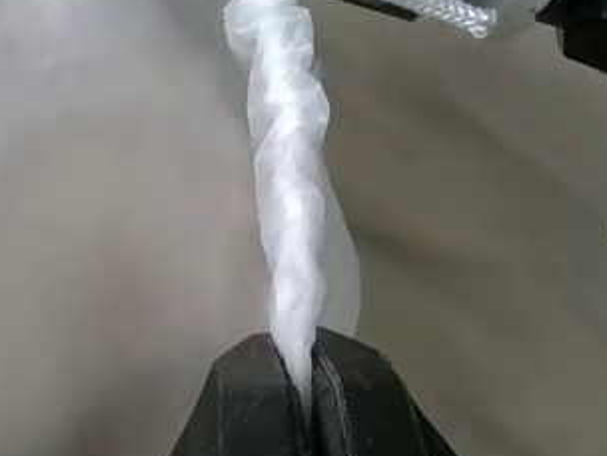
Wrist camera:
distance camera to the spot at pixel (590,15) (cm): 17.7
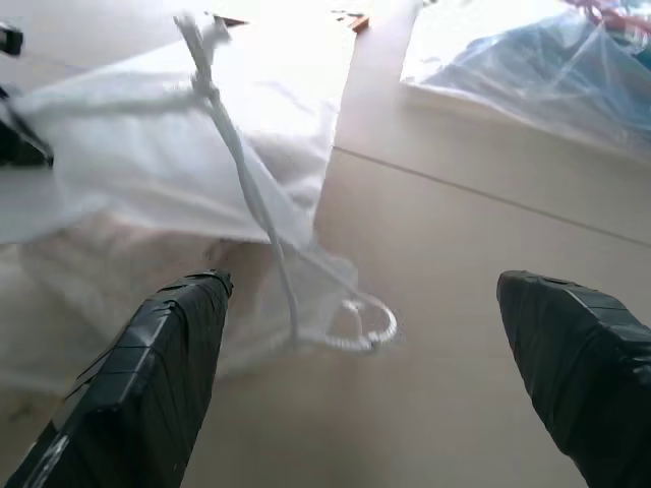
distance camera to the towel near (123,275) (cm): 16.6
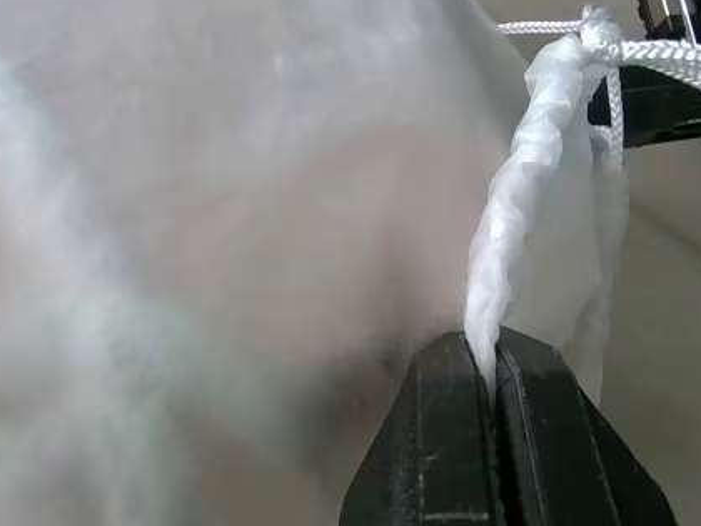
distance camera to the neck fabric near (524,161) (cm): 9.6
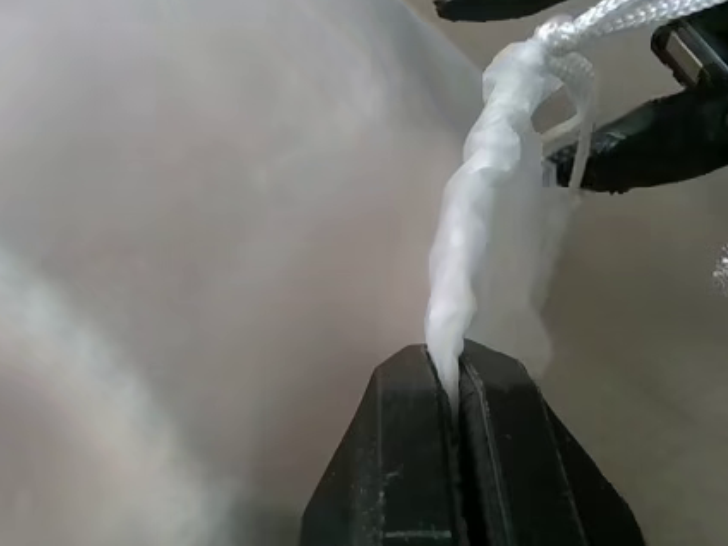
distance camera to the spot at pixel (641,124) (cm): 16.3
